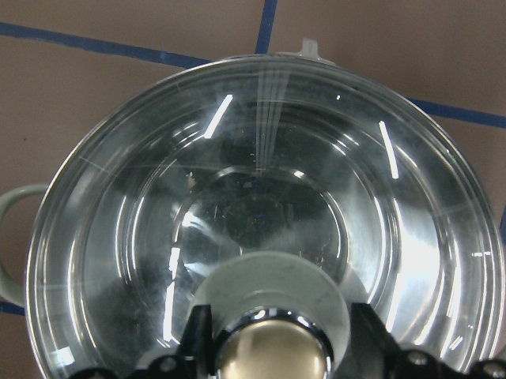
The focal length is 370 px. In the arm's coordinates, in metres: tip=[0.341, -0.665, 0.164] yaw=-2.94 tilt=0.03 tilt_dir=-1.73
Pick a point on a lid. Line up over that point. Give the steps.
Lid: at (288, 154)
Where the gripper would land: (282, 324)
Error right in the image ≈ 0.011 m
Error up in the image ≈ 0.075 m
Image right, in the arm's axes = (cos(yaw), sin(yaw)) = (cos(-2.94), sin(-2.94)) = (-0.980, -0.200)
Image up, in the arm's axes = (-sin(yaw), cos(yaw)) = (0.200, -0.980)
Move = error right × image right + error up × image up = 0.011 × (-0.980, -0.200) + 0.075 × (0.200, -0.980) = (0.004, -0.076) m
Target = tip + move = (0.341, -0.665) + (0.004, -0.076) = (0.345, -0.741) m
Distance to move = √(0.004² + (-0.076)²) = 0.076 m
Lined up already (within 0.02 m)? 0.076 ≥ 0.02, so no
